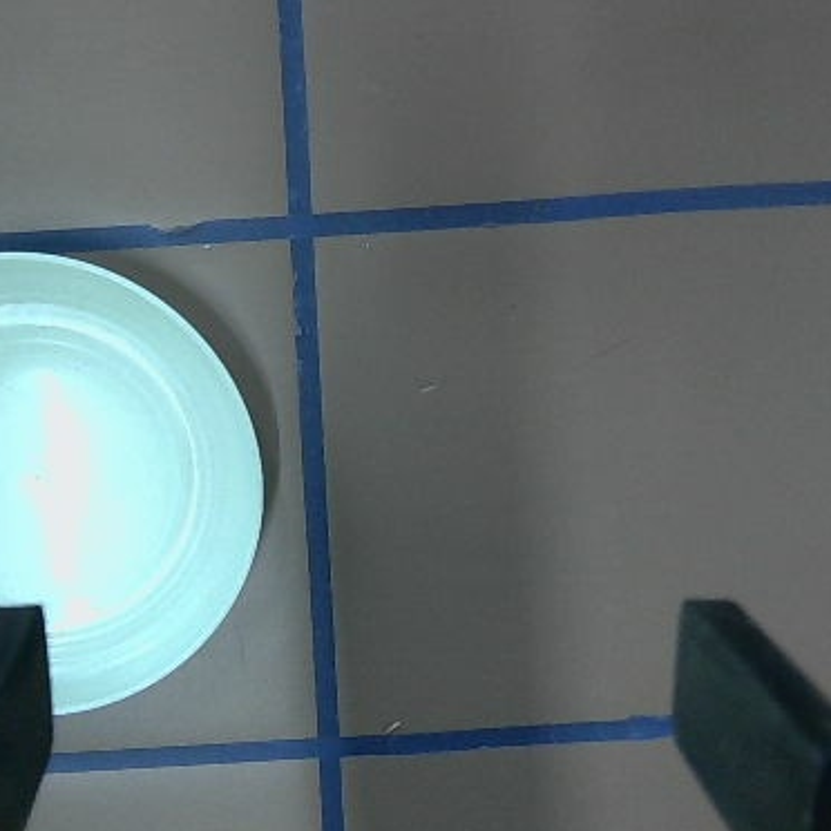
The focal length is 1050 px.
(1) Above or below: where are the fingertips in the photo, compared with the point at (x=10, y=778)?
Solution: above
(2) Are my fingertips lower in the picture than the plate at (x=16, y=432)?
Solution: yes
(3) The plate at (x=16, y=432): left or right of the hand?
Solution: left
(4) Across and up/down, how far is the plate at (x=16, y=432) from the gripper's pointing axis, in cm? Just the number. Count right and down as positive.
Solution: [-13.4, 4.8]
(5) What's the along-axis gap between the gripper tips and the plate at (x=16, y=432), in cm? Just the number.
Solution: 28.6
